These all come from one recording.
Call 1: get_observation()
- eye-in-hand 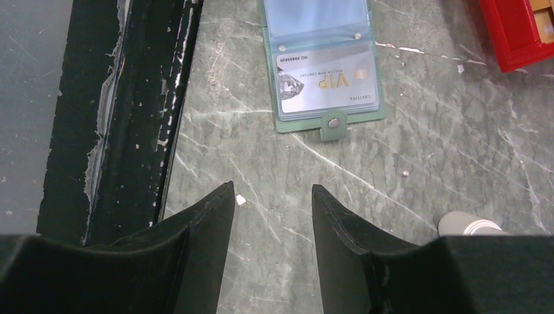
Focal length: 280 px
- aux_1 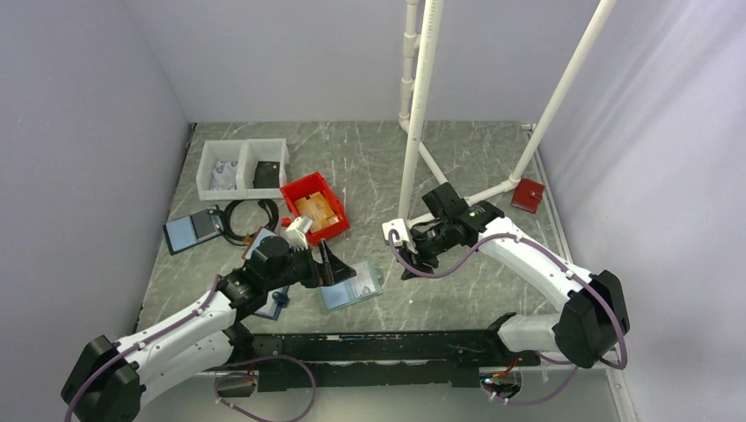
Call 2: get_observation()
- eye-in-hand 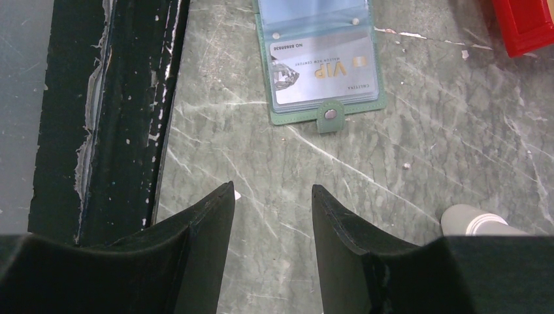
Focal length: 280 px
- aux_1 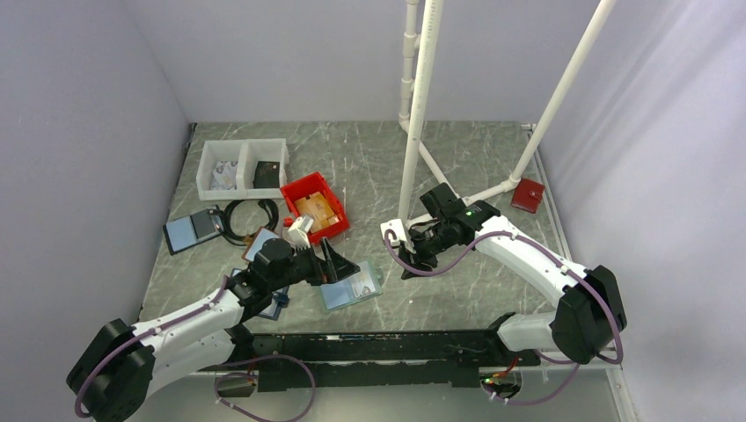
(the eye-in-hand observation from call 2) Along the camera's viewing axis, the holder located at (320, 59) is twenty-five centimetres out.
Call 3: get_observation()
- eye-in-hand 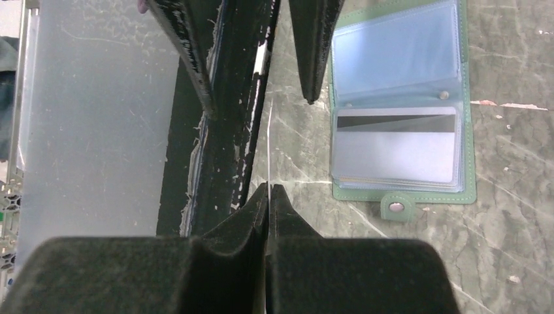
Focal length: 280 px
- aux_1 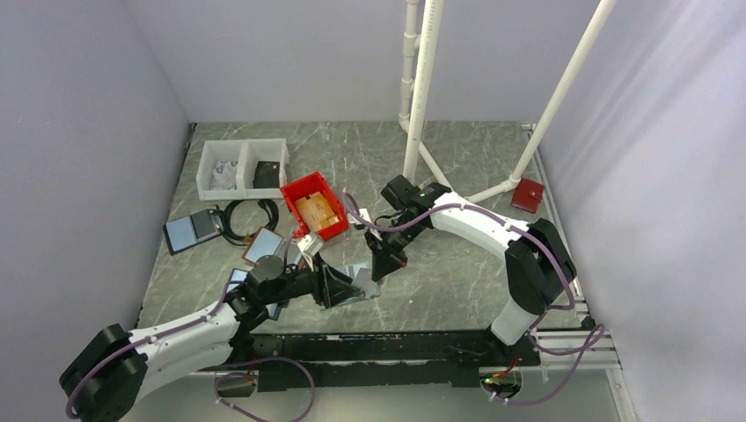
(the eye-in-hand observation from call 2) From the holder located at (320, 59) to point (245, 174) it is twelve centimetres.
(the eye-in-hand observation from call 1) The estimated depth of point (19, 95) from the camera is twenty-eight centimetres.
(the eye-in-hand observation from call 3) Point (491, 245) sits twenty centimetres from the camera.
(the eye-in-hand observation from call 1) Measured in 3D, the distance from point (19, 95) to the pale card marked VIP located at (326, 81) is thirty centimetres.
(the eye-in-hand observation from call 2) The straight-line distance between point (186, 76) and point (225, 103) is four centimetres.
